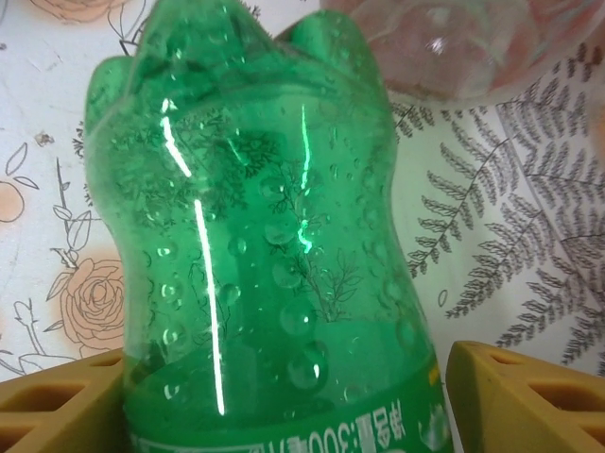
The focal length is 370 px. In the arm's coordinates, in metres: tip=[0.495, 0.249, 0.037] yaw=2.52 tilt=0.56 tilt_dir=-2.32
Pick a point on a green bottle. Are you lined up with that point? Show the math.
Green bottle: pixel (240, 146)
Going straight down, the gripper lands at: (305, 361)
Error right in the picture ≈ -0.013 m
Error up in the picture ≈ 0.045 m
Picture right, in the arm's axes = (cos(yaw), sin(yaw)) = (cos(2.52), sin(2.52)) = (-0.813, 0.582)
Picture up, in the arm's axes = (-sin(yaw), cos(yaw)) = (-0.582, -0.813)
Move = error right × picture right + error up × picture up = -0.013 × (-0.813, 0.582) + 0.045 × (-0.582, -0.813) = (-0.016, -0.044) m
Target = tip + move = (0.495, 0.249) + (-0.016, -0.044) = (0.479, 0.205) m
Distance to move = √((-0.016)² + (-0.044)²) = 0.047 m
Lined up (within 0.02 m)? 0.047 ≥ 0.02, so no
